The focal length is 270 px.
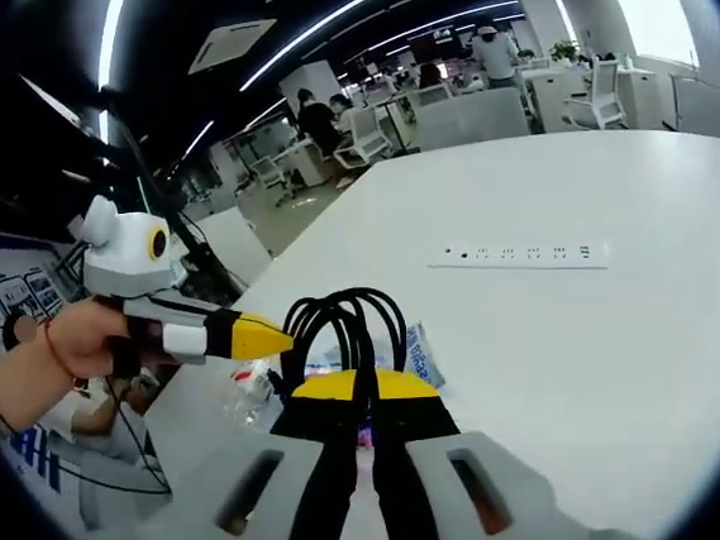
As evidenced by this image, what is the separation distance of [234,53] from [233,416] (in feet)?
12.598

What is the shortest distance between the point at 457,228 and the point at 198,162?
5.681 m

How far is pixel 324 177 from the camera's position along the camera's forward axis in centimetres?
411.6

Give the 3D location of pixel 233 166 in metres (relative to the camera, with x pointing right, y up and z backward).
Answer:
(-2.608, 2.087, -4.754)

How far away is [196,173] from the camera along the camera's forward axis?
4.480m

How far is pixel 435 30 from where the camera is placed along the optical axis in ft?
6.646

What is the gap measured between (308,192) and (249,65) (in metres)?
2.655

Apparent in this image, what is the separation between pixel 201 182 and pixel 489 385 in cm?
580.1

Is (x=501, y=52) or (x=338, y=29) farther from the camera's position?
(x=338, y=29)

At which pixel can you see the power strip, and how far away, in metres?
(518, 254), 0.354 metres

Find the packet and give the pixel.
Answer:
(419, 353)

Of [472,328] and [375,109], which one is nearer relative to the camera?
[472,328]

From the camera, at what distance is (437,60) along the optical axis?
2266 millimetres

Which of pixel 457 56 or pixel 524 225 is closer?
pixel 524 225

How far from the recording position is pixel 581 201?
0.353 meters

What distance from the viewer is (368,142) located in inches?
102.82

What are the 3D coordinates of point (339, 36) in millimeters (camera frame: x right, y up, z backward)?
(-397, 4521, -3703)

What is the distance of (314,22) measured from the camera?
275.4 centimetres

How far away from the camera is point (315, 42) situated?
3.661 meters
